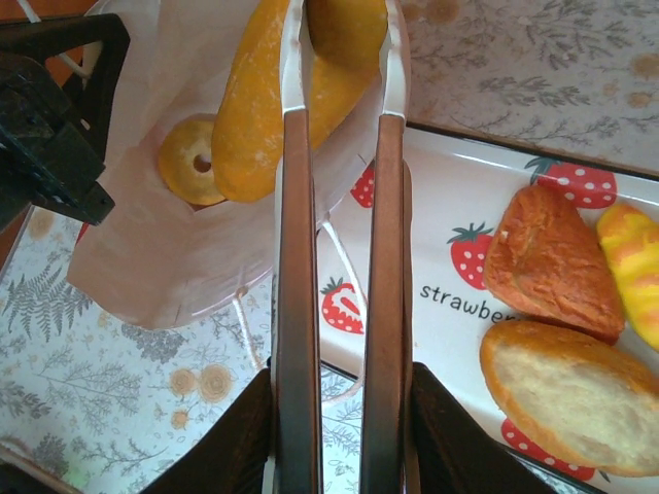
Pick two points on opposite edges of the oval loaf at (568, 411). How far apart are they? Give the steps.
True size ≈ 9.2 cm
Edge pixels: (557, 458), (588, 336)
Apparent size = √((588 - 557)² + (458 - 336)²) = 126 px
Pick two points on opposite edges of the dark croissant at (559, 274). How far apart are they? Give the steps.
True size ≈ 9.3 cm
Edge pixels: (545, 318), (579, 214)
Apparent size = √((579 - 545)² + (318 - 214)²) = 109 px
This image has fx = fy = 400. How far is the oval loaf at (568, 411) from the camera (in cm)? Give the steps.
Distance from the camera = focal length × true size / apparent size = 400 × 9.2 / 126 = 29.2 cm
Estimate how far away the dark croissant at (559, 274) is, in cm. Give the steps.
Distance from the camera = focal length × true size / apparent size = 400 × 9.3 / 109 = 34.1 cm
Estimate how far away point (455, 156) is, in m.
0.412
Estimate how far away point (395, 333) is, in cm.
8.1
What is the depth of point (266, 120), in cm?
19.3
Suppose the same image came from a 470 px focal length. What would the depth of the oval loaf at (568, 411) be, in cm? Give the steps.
Distance from the camera = focal length × true size / apparent size = 470 × 9.2 / 126 = 34.3 cm
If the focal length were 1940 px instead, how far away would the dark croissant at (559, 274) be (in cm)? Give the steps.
Distance from the camera = focal length × true size / apparent size = 1940 × 9.3 / 109 = 165.5 cm
